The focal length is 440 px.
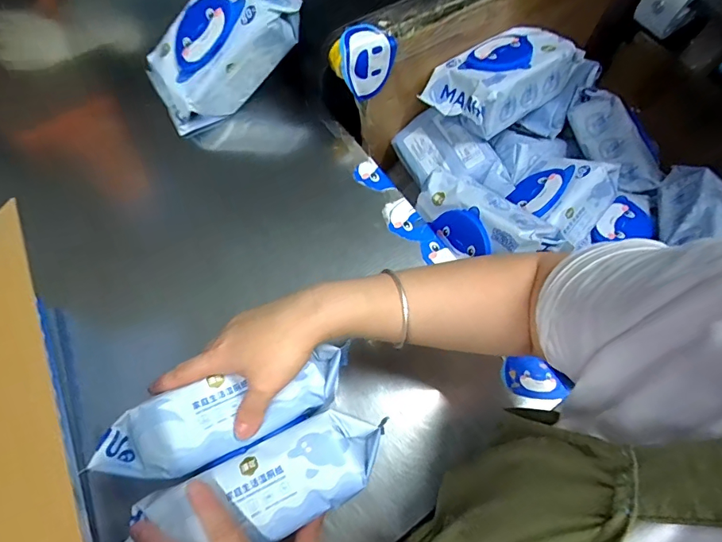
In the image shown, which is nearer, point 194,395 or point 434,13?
point 194,395

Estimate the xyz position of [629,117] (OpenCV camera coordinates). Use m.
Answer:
(0.413, -0.236, 0.680)

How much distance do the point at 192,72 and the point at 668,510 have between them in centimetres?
61.1

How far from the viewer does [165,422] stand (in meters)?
0.345

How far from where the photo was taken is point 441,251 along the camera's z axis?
53.9 centimetres

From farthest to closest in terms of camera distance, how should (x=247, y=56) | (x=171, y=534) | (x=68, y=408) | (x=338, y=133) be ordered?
(x=338, y=133) → (x=247, y=56) → (x=68, y=408) → (x=171, y=534)

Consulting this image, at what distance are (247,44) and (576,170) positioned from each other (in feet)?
1.517

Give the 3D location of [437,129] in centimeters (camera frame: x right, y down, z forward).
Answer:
(11.7, -21.7, 67.9)

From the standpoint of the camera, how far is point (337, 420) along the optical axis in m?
0.358

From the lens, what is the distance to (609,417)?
225mm

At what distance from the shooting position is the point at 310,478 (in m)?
0.329

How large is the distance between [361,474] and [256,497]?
0.262 feet

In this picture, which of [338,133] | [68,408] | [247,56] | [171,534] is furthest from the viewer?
[338,133]

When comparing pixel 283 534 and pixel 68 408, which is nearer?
pixel 283 534

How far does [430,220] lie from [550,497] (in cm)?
43.0

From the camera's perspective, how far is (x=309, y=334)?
330 mm

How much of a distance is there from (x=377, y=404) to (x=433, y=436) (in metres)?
0.065

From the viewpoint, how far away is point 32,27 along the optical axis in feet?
2.782

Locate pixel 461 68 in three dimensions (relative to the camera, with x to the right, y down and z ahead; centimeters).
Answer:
(14.3, -28.7, 62.8)

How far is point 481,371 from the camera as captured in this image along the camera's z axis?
599mm

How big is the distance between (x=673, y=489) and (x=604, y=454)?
0.111 feet

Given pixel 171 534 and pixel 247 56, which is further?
pixel 247 56

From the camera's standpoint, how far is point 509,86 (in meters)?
0.598
